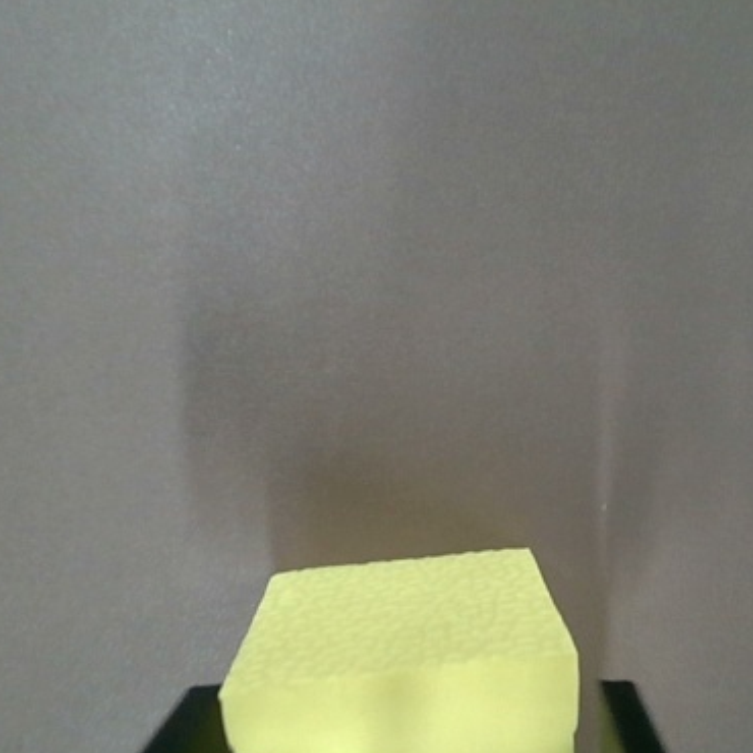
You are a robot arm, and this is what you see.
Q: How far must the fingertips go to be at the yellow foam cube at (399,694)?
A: Close to 4.3 centimetres.
